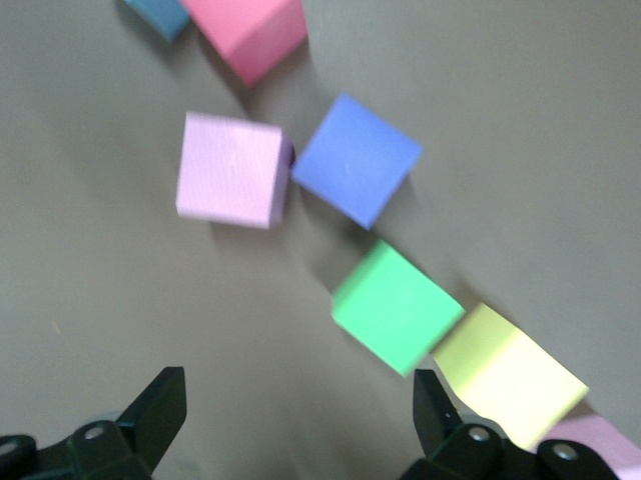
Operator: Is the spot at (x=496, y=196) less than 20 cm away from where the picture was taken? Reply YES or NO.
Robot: NO.
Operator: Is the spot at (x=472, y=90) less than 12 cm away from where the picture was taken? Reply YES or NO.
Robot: NO.
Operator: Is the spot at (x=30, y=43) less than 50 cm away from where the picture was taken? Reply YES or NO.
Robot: YES.
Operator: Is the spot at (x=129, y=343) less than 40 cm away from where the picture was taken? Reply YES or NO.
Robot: YES.
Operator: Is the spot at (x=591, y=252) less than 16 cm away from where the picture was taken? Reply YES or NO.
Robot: NO.
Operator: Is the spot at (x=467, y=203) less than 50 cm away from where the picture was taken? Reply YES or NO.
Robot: YES.
